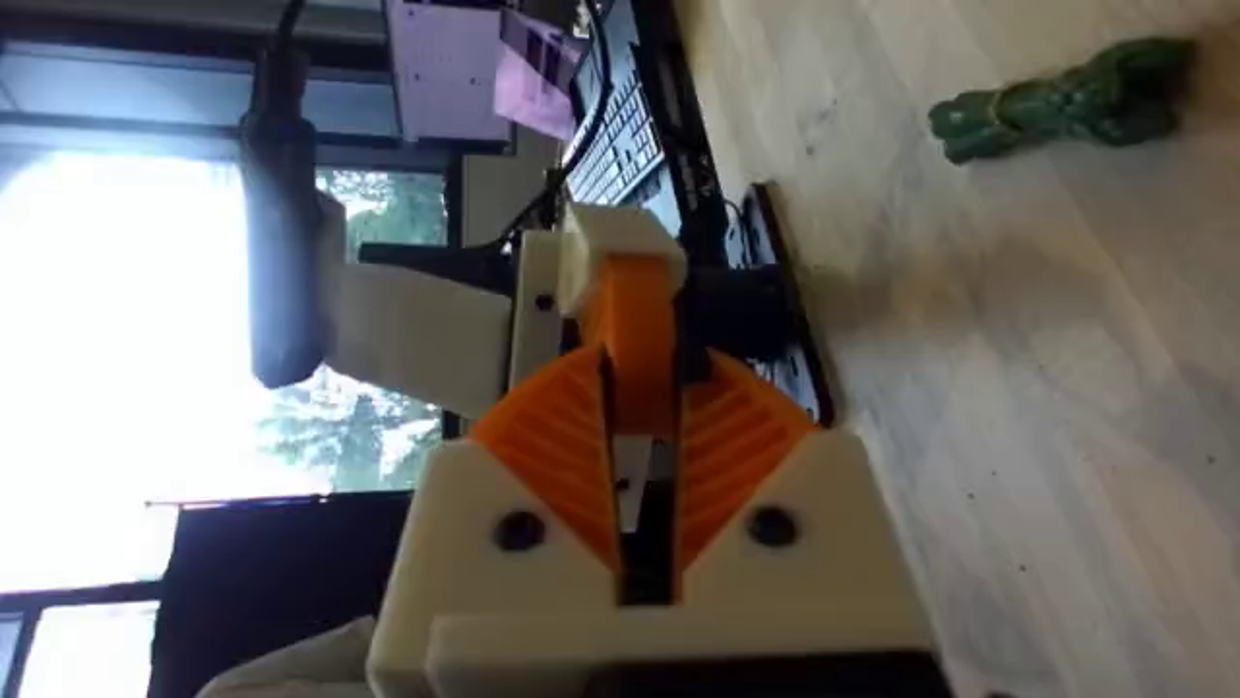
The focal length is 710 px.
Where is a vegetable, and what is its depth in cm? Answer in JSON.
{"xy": [1064, 101], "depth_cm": 23.6}
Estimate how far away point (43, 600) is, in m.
2.303
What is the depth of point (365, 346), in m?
0.328
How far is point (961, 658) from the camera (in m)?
0.318
